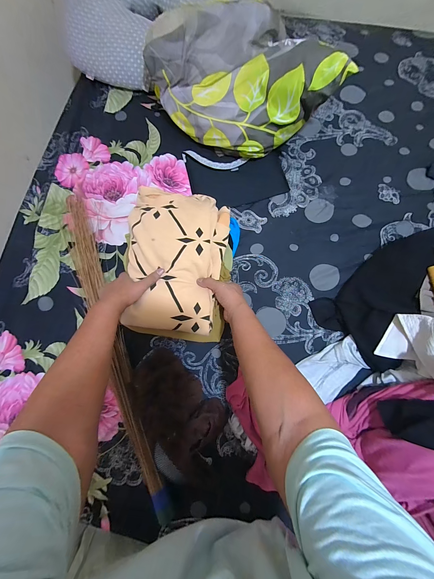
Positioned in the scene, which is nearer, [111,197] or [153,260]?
[153,260]

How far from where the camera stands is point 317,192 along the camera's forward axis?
24.29 inches

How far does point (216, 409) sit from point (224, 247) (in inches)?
14.10

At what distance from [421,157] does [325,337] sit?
0.59m

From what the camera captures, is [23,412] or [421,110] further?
[421,110]

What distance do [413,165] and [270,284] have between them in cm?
54.0

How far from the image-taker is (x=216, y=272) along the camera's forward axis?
49.6cm

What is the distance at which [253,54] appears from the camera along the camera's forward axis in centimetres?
55.7

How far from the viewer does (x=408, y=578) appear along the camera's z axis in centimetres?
14.2

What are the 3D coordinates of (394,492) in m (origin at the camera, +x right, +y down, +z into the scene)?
(0.314, 0.359, 0.397)

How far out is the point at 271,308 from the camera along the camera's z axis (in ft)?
1.82

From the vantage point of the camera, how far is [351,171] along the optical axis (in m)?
0.63

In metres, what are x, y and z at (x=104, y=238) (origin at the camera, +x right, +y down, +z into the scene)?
(-0.301, -0.137, 0.602)

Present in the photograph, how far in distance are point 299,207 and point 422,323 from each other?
0.38m

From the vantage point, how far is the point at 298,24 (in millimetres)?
770

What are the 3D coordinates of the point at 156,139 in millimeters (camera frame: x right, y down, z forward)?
(-180, -449, 673)

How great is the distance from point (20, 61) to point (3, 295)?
837 millimetres

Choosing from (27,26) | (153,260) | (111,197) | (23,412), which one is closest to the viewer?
(23,412)

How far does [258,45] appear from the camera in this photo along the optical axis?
563mm

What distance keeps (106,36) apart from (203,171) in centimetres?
46.7

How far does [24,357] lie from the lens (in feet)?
1.75

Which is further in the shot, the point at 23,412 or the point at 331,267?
the point at 331,267

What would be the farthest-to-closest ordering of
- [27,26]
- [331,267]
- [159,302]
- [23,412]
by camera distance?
[27,26]
[331,267]
[159,302]
[23,412]
